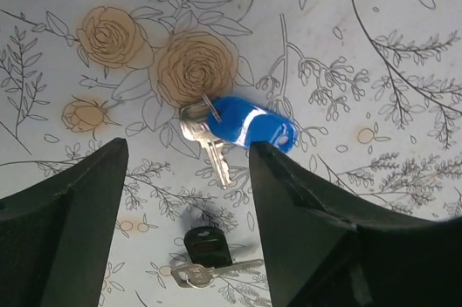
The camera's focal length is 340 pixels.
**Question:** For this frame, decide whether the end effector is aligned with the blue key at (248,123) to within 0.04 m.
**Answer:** Yes

